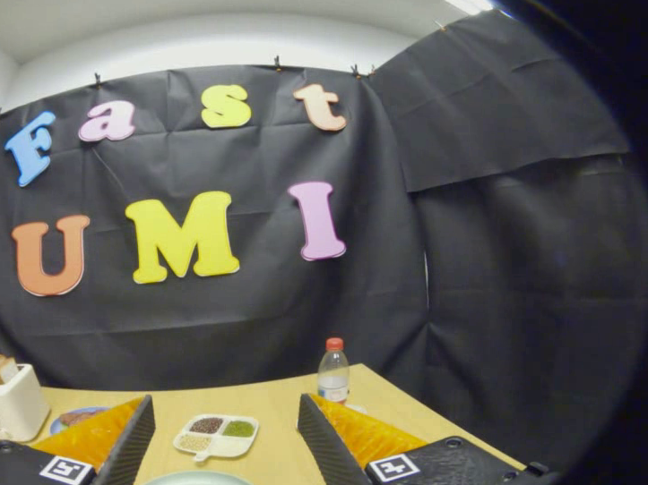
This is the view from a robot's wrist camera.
- What is the true 3D distance from the wooden table at 297,483 to the toaster at 8,402? I need it in mm. Number only.
= 572
- How much farther into the scene does point 416,92 lie than point 263,471? I need it in mm. Number only.
= 578
- Taking depth into account, what's the distance between point 263,471 and point 453,159? I need it in mm. Number only.
= 1061
- Estimate the true distance between point 222,322 and point 51,427. I need it in mm. Number only.
= 624
- checking depth order, point 45,393 or the toaster at 8,402 nearer the camera?
= toaster at 8,402
- what depth is the wooden table at 297,483 at
I need it in mm. Number only.
= 297
- Between point 329,287 and point 416,92, how far is it? I need it in mm. Number only.
= 906
- Compute the depth of point 51,427 in camera coordinates. I need it in mm. Number only.
= 265
